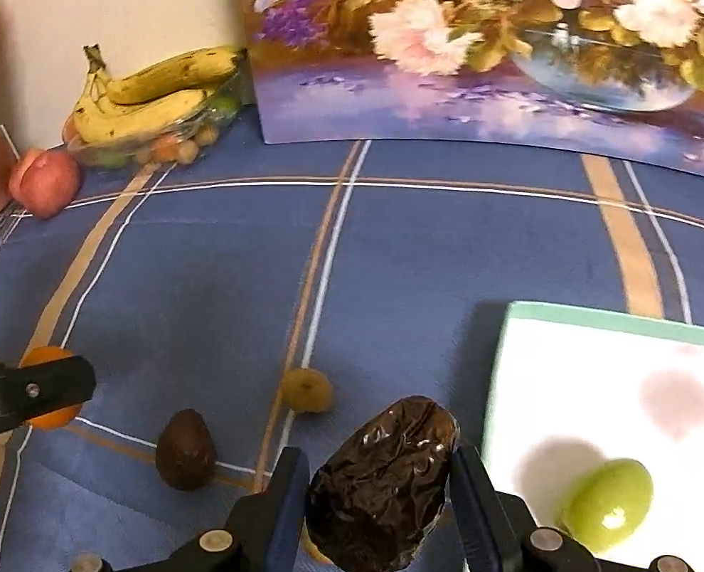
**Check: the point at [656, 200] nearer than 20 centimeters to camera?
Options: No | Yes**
No

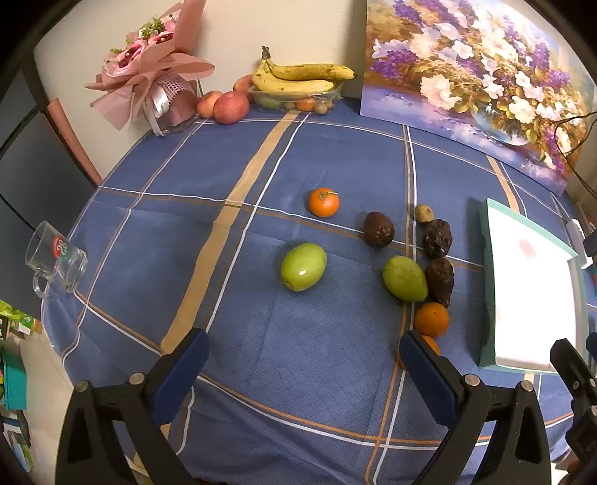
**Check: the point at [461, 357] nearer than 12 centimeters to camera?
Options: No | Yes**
No

